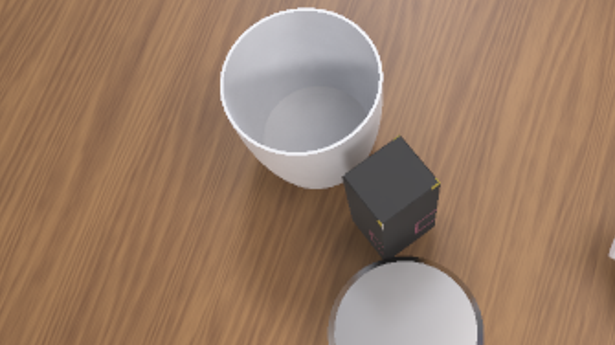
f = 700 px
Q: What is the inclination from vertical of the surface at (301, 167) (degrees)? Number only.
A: 3
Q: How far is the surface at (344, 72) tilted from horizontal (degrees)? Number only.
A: 81
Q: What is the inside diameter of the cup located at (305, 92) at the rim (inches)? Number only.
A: 3.3
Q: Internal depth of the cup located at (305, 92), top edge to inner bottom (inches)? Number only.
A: 2.9
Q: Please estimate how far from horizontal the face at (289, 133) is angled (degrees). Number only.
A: 0
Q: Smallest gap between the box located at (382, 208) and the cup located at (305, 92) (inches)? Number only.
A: 0.6
